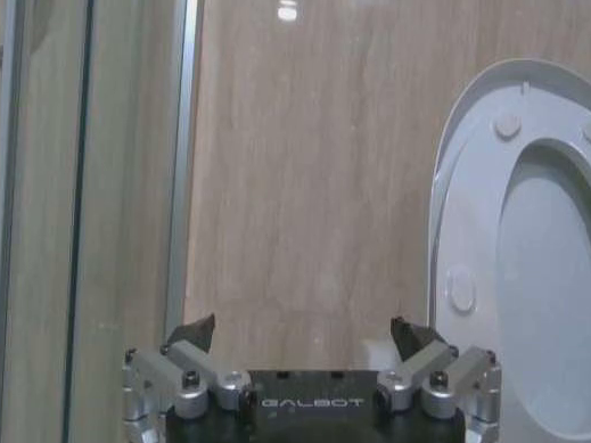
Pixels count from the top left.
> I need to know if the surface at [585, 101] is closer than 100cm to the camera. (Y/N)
Y
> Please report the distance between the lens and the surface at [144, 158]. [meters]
0.670m
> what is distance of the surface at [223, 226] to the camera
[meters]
0.797m
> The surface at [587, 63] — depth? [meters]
0.834m
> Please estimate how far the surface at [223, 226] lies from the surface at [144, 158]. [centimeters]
20.0cm
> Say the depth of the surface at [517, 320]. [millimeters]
530mm
